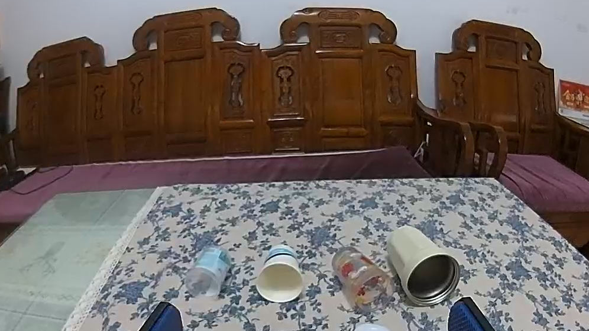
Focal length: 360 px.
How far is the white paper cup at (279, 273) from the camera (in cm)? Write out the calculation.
Physical size ≈ 6.4 cm
Endpoints: (258, 273), (301, 273)
Size in pixels = 301 − 258 = 43 px
Distance = focal length × physical size / size in pixels = 360 × 6.4 / 43 = 53.6 cm
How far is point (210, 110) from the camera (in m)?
1.544
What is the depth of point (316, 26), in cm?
147.7
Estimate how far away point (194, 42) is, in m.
1.470
